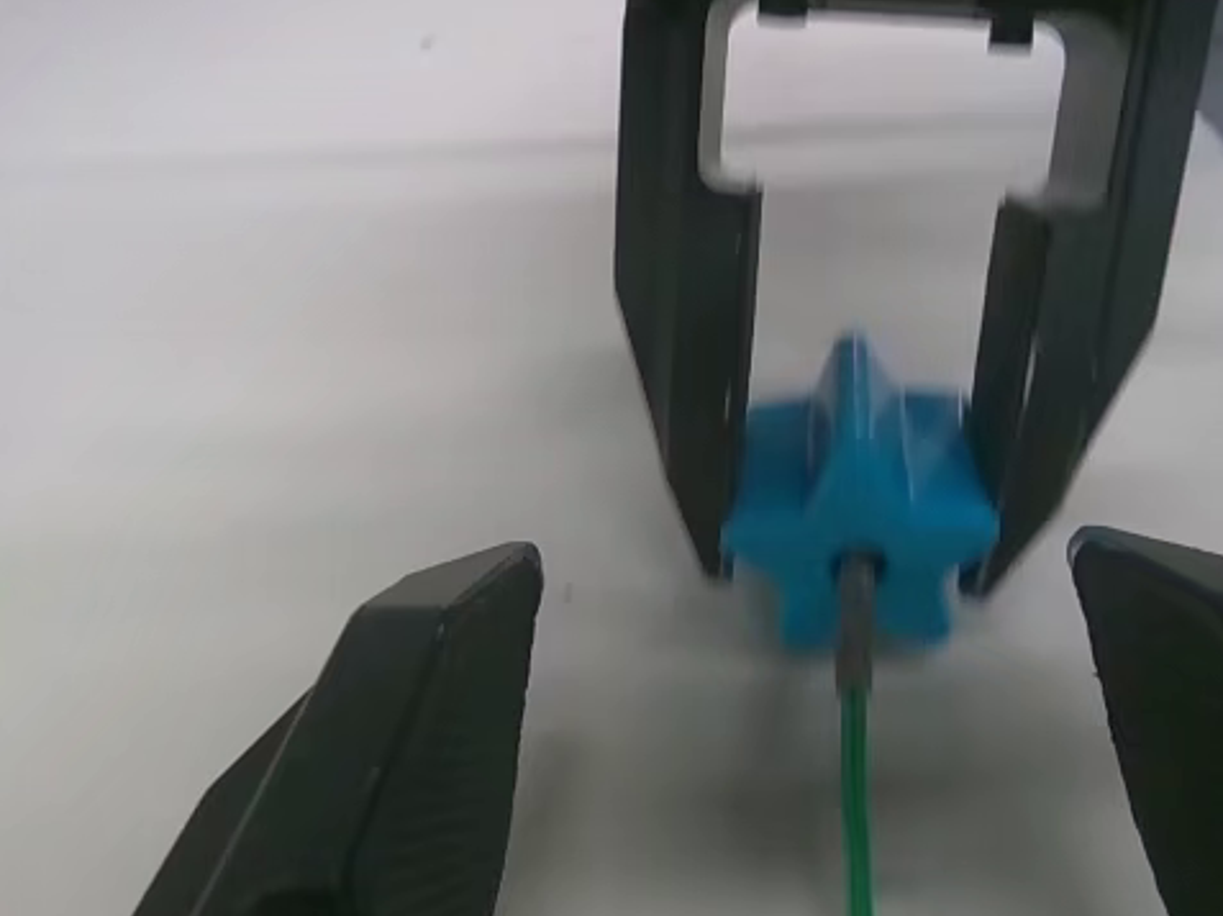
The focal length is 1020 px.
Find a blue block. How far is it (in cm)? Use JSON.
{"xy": [857, 468], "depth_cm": 11.7}
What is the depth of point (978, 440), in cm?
12.6
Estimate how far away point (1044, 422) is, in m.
0.116
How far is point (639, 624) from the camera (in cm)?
13.8
